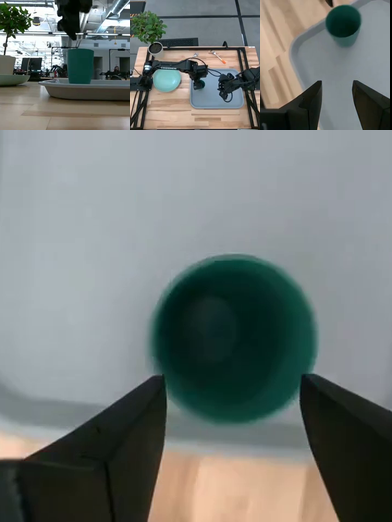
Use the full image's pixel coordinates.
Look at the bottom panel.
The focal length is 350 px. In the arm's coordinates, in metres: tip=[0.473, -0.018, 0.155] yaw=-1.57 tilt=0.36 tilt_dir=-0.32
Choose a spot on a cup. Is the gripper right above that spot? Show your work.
Cup: pixel (232, 337)
Spot straight below the gripper: (191, 353)
Error right in the picture ~ 0.031 m
Error up in the picture ~ 0.012 m
Picture right, in the arm's axes = (cos(yaw), sin(yaw)) = (cos(-1.57), sin(-1.57)) = (0.001, -1.000)
Picture up, in the arm's axes = (-sin(yaw), cos(yaw)) = (1.000, 0.001)
Move = error right * picture right + error up * picture up = 0.031 * (0.001, -1.000) + 0.012 * (1.000, 0.001) = (0.012, -0.031) m
Goal = tip + move = (0.473, -0.018) + (0.012, -0.031) = (0.485, -0.049) m
Length of the move = sqrt(0.012**2 + (-0.031)**2) = 0.033 m
Lined up (within 0.02 m)? 0.033 >= 0.02, so no
